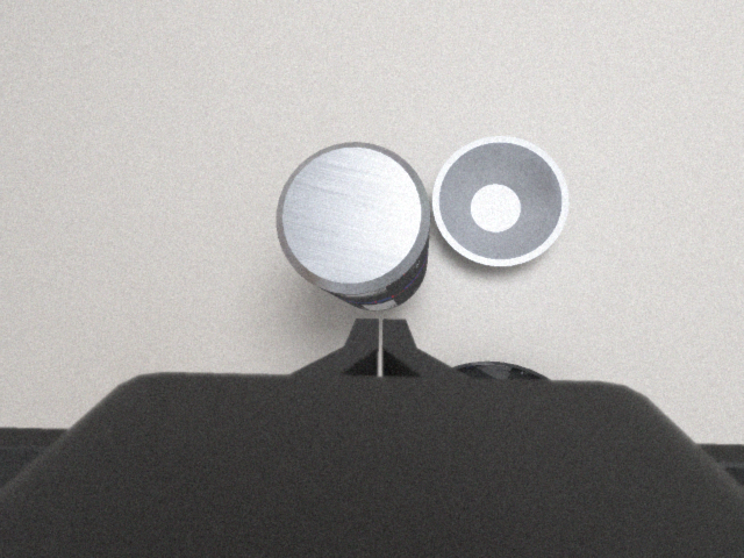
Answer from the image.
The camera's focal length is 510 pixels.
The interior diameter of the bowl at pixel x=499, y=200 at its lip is 0.073 metres.
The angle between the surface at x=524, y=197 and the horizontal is 29 degrees.
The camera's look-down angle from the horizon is 81 degrees.
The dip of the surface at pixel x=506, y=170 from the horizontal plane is 33 degrees.
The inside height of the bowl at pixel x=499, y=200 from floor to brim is 0.018 metres.
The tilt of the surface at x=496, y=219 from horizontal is 0 degrees.
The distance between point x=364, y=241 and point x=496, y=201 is 0.148 metres.
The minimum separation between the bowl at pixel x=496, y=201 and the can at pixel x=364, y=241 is 0.010 metres.
